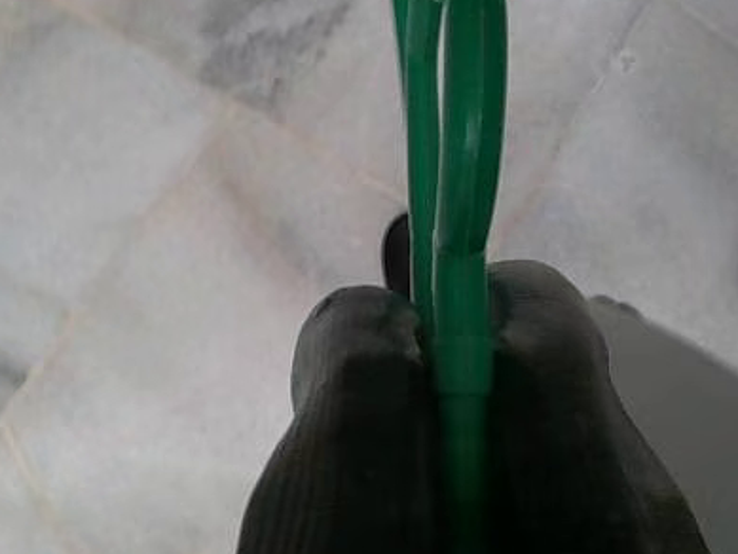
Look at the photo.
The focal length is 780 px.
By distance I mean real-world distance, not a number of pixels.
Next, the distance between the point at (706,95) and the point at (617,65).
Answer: 75 mm.
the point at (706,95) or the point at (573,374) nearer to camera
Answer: The point at (573,374).
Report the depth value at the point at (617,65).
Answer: 597 mm.
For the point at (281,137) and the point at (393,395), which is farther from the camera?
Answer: The point at (281,137).
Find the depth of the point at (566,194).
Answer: 611 mm.
